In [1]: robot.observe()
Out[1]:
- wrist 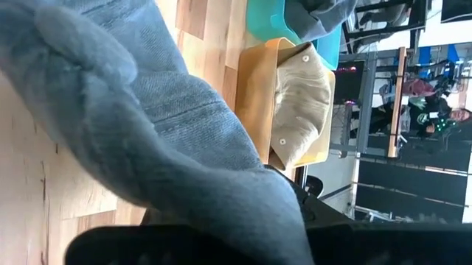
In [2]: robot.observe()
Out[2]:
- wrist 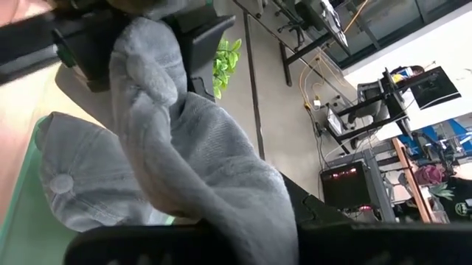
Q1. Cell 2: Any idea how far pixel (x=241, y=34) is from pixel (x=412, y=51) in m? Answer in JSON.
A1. {"estimate_m": 3.57}

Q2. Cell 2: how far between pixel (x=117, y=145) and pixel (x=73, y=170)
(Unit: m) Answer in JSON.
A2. {"estimate_m": 0.05}

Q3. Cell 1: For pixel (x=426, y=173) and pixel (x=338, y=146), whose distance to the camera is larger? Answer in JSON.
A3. {"estimate": "pixel (x=426, y=173)"}

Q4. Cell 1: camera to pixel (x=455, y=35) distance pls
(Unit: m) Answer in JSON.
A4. {"estimate_m": 2.97}

